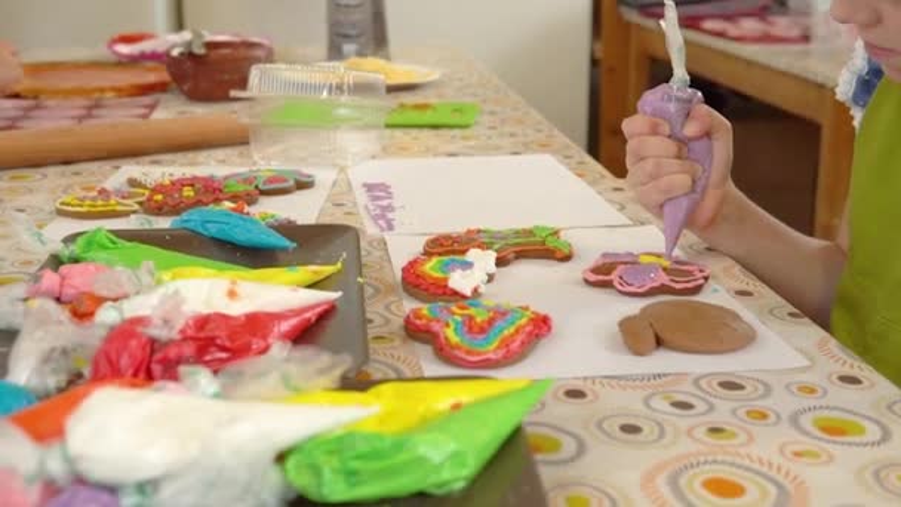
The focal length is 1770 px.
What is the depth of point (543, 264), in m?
1.232
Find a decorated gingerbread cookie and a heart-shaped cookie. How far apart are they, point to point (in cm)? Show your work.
Decorated gingerbread cookie: pixel (504, 243), depth ≈ 123.9 cm
Heart-shaped cookie: pixel (477, 331), depth ≈ 104.9 cm
Offset in the image plane ≈ 5.7 cm
Depth offset = 123.9 - 104.9 = 19.0 cm
Straight-line distance = √(offset in the image plane² + depth offset²) = √(5.7² + 19.0²) = 19.8 cm
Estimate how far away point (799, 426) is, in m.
0.964
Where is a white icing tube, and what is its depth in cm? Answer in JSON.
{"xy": [185, 432], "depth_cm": 82.3}
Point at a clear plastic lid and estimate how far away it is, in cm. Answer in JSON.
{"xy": [311, 82], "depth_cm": 169.3}
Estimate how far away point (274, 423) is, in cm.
83.4
